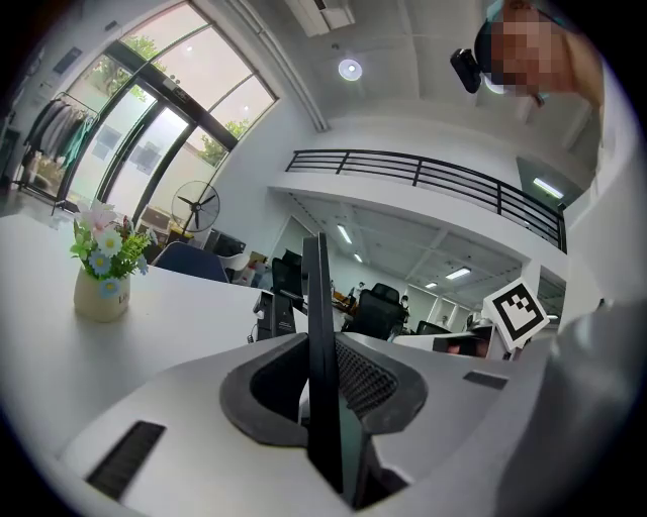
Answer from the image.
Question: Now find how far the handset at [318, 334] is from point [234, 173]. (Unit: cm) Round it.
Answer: About 370 cm.

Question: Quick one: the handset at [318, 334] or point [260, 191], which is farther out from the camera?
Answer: Point [260, 191].

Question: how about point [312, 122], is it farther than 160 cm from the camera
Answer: Yes.

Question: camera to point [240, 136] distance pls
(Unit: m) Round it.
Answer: About 2.63 m.

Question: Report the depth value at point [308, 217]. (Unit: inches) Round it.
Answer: About 205 in.

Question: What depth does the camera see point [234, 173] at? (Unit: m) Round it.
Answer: About 2.73 m.

